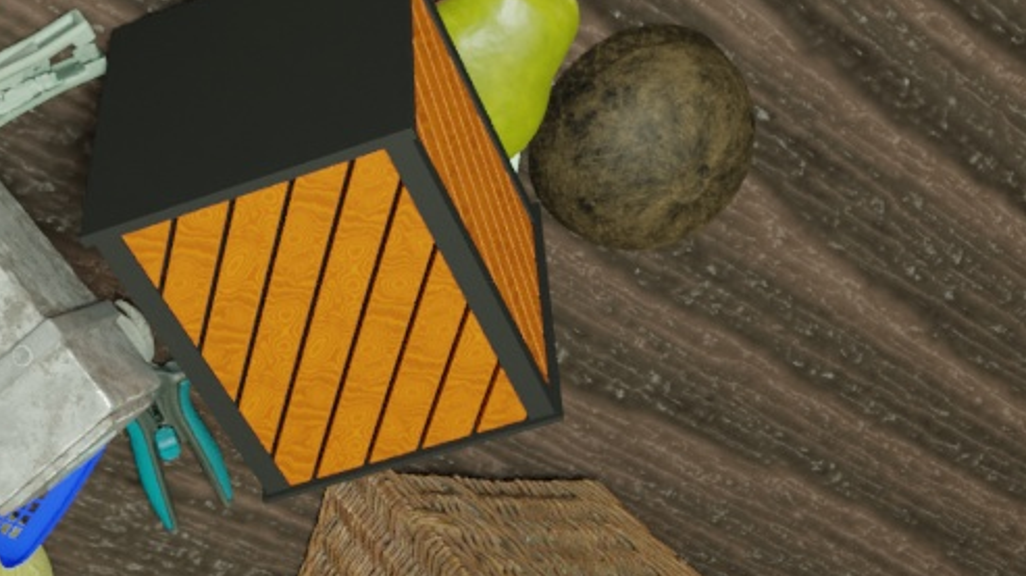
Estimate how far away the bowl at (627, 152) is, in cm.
96.3
